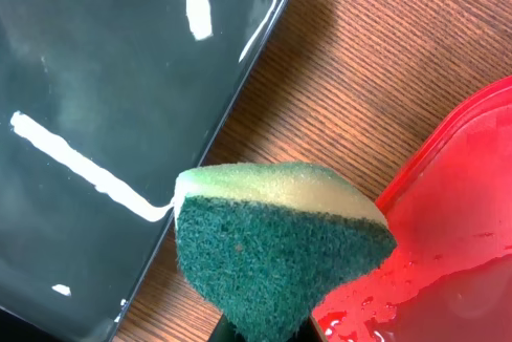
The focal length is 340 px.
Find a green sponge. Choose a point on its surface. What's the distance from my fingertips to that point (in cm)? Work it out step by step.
Where the fingertips would meet: at (264, 310), depth ≈ 9.5 cm
Green sponge: at (282, 231), depth ≈ 6.5 cm
Ahead = object depth - fingertip depth = 6.5 - 9.5 = -3.0 cm
Right of the fingertips ≈ 0.4 cm
Down from the fingertips ≈ -2.6 cm
Distance = √(ahead² + right² + down²) = √((-3.0)² + 0.4² + (-2.6)²) = 4.0 cm
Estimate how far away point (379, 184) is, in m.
0.166
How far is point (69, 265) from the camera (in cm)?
20.3
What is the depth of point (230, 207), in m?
0.066
